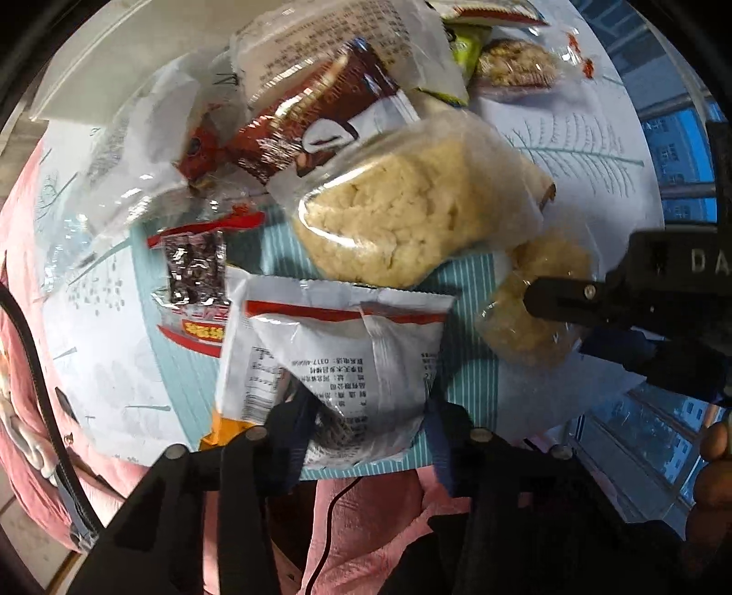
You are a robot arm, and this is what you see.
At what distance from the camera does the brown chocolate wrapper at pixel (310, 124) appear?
~0.100 m.
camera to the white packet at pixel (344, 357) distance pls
~0.108 m.
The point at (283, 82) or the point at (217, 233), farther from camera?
The point at (217, 233).
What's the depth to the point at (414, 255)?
~0.119 m.
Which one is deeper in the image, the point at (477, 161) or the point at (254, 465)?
The point at (477, 161).
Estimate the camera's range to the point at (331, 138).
~0.105 m.
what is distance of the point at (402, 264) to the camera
~0.121 m.
